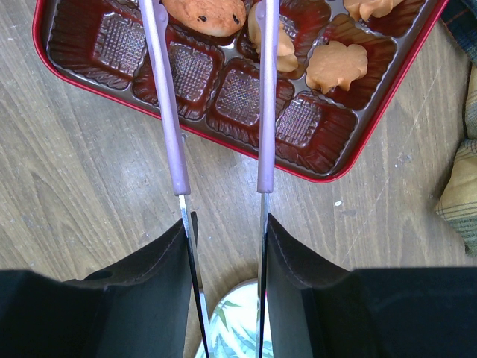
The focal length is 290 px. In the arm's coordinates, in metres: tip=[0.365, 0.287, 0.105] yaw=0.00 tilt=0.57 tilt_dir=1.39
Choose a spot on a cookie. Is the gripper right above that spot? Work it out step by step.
Cookie: at (214, 18)
Going straight down, the gripper lands at: (220, 172)
Gap right in the picture ≈ -0.003 m
Gap up in the picture ≈ 0.097 m
Picture right, in the arm's axes = (cos(yaw), sin(yaw)) = (cos(0.00), sin(0.00)) = (1.000, 0.000)
Picture up, in the arm's axes = (-sin(yaw), cos(yaw)) = (0.000, 1.000)
Move = gap right × picture right + gap up × picture up = -0.003 × (1.000, 0.000) + 0.097 × (0.000, 1.000) = (-0.003, 0.097) m
Goal = tip + move = (0.365, 0.287) + (-0.003, 0.097) = (0.362, 0.384) m
Distance to move = √((-0.003)² + 0.097²) = 0.097 m
Lined up (within 0.02 m)? 0.097 ≥ 0.02, so no
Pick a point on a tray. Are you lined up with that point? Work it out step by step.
Tray: at (90, 42)
Going straight down, the gripper lands at: (220, 172)
Gap right in the picture ≈ -0.080 m
Gap up in the picture ≈ 0.092 m
Picture right, in the arm's axes = (cos(yaw), sin(yaw)) = (cos(0.00), sin(0.00)) = (1.000, 0.000)
Picture up, in the arm's axes = (-sin(yaw), cos(yaw)) = (0.000, 1.000)
Move = gap right × picture right + gap up × picture up = -0.080 × (1.000, 0.000) + 0.092 × (0.000, 1.000) = (-0.080, 0.092) m
Goal = tip + move = (0.365, 0.287) + (-0.080, 0.092) = (0.285, 0.379) m
Distance to move = √((-0.080)² + 0.092²) = 0.122 m
Lined up (within 0.02 m)? 0.122 ≥ 0.02, so no
